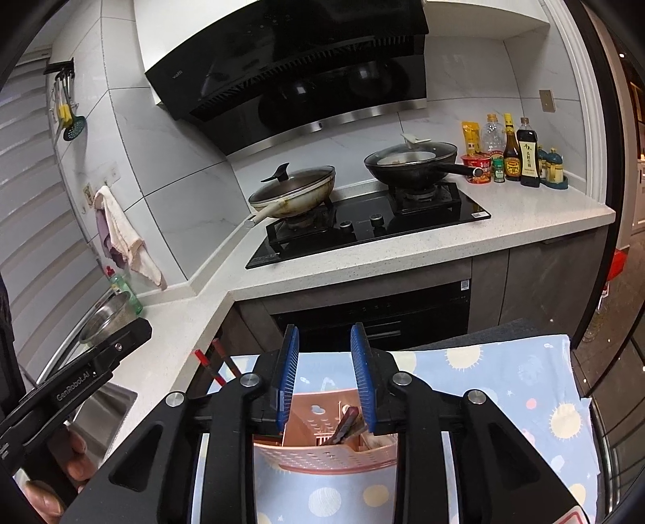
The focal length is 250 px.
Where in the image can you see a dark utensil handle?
(346, 423)

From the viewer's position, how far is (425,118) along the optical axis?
85.3 cm

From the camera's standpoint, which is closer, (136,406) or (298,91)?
(136,406)

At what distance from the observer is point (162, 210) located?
63.5 cm

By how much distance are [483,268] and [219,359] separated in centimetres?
73.5

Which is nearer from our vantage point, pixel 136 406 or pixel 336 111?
pixel 136 406

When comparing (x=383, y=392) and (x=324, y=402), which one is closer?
(x=383, y=392)

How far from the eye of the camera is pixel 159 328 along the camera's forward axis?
2.061 ft

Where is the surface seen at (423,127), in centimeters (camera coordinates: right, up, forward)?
(42.4, 60.8, 87.6)

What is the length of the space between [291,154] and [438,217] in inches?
27.40

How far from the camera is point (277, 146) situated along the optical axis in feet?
3.295

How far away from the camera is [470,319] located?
2.200ft

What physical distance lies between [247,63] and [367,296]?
78.4 centimetres

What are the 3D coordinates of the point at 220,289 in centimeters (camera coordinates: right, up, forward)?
(-31.3, -5.6, 71.2)

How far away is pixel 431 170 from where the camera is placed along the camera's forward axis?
62.9 centimetres

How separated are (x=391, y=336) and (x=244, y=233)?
0.754 metres

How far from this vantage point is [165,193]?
0.653 metres

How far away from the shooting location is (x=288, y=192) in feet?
2.400
